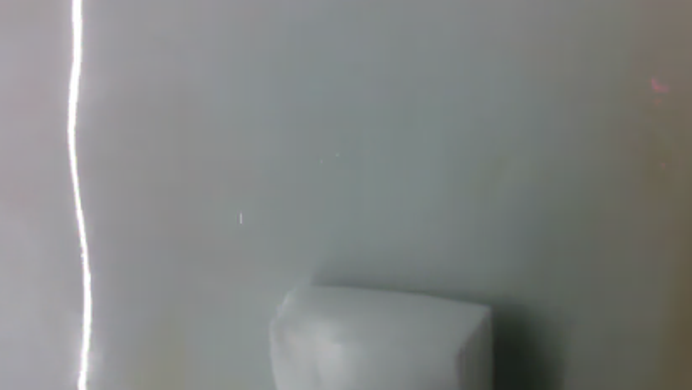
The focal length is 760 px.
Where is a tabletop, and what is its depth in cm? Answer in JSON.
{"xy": [499, 115], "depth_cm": 24.2}
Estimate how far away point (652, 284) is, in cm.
23.5
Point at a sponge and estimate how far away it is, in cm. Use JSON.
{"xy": [377, 355], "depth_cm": 23.3}
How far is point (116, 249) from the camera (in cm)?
29.0
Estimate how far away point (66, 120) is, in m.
0.289
